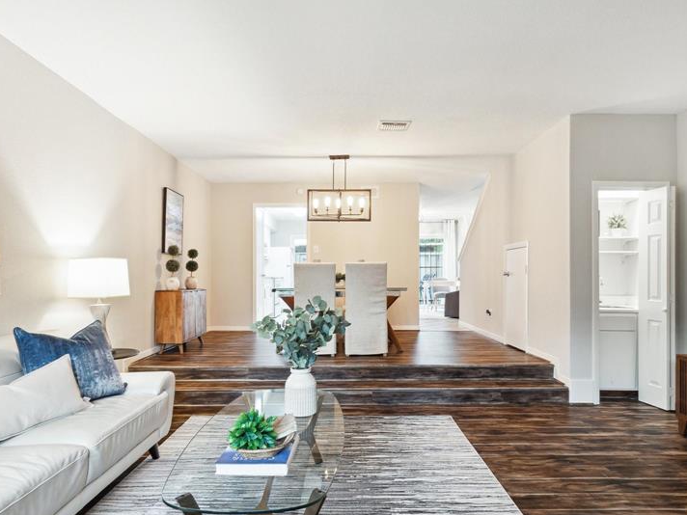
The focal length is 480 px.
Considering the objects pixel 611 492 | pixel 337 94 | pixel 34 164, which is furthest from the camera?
pixel 337 94

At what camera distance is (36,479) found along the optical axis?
5.97ft

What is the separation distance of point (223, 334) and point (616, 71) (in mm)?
6124

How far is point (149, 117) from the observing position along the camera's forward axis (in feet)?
15.5

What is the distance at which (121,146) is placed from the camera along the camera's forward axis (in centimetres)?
478

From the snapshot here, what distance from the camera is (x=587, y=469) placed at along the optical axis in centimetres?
295

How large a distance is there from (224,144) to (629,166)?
4.26 metres

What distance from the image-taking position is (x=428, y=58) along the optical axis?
3.40 meters

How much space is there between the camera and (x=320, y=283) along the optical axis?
5.38 m

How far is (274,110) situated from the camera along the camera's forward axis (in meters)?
4.48

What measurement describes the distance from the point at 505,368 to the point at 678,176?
8.02 feet

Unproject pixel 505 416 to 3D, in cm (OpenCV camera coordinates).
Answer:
(141, 139, 413)

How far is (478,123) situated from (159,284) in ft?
13.2

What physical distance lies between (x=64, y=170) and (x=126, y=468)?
92.3 inches

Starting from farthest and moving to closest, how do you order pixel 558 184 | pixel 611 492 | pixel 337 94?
pixel 558 184 → pixel 337 94 → pixel 611 492

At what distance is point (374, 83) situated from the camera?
3837 millimetres

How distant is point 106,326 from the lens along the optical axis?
447cm

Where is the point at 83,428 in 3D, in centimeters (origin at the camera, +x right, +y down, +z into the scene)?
(-126, 83, 230)

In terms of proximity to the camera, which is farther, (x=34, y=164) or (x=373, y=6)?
(x=34, y=164)

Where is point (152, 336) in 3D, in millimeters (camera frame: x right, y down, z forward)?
(-2207, 917, 5551)

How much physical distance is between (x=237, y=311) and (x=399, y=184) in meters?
3.41

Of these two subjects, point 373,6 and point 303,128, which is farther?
point 303,128

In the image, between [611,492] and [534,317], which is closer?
[611,492]
